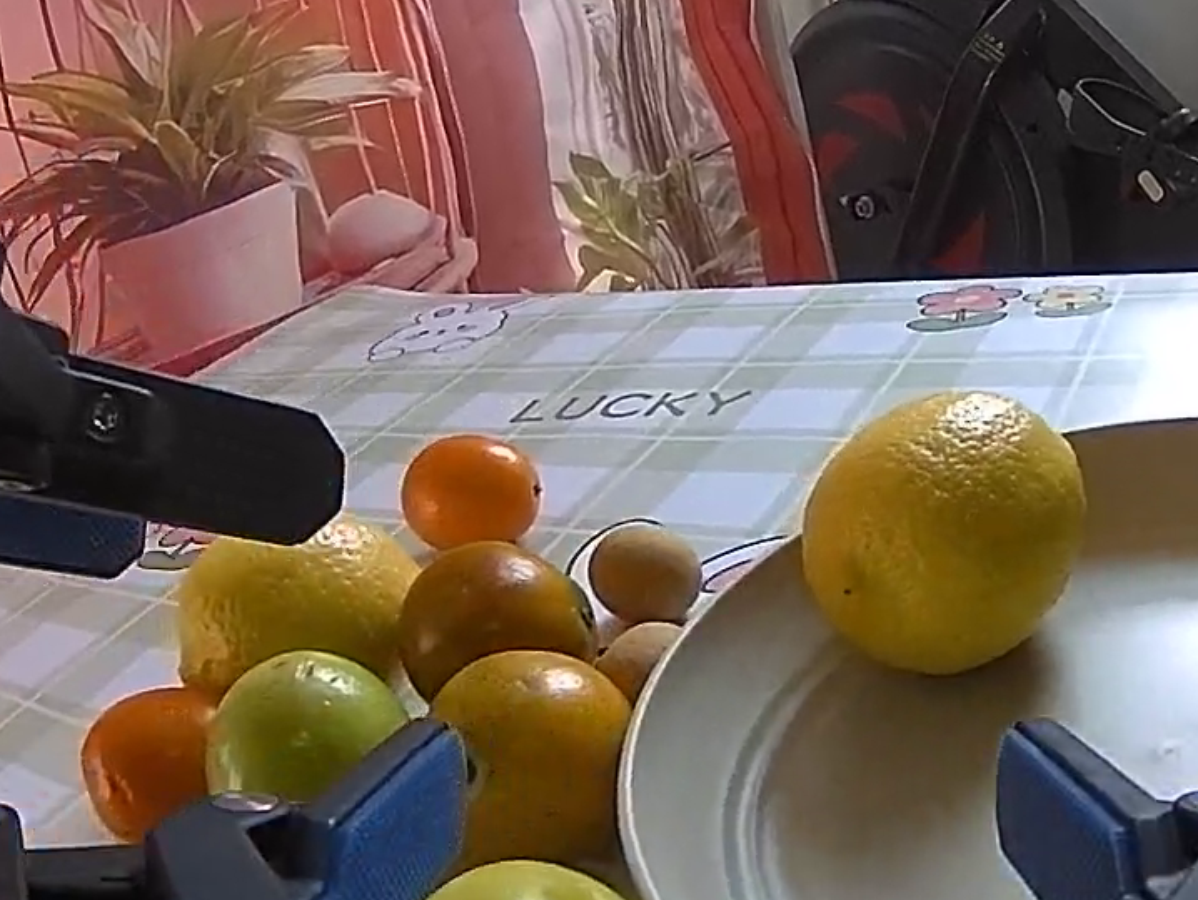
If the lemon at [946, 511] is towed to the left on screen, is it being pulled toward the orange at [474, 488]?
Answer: Yes.
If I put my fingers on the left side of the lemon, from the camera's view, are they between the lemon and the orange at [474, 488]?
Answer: Yes.
